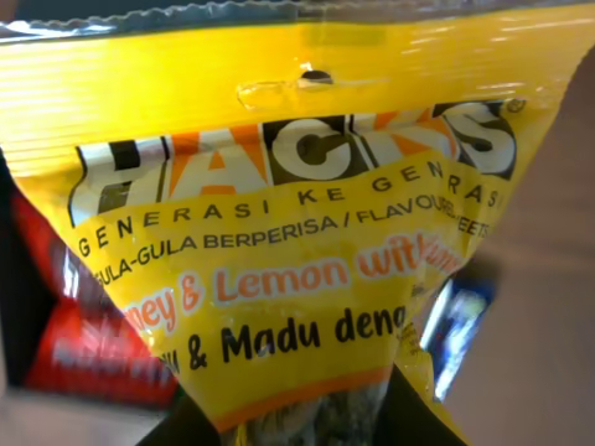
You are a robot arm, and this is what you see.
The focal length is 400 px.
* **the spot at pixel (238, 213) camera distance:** 7 cm.
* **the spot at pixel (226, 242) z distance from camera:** 7 cm.
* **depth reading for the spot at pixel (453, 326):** 27 cm.
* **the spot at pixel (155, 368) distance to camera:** 29 cm.
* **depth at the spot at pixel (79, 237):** 8 cm.
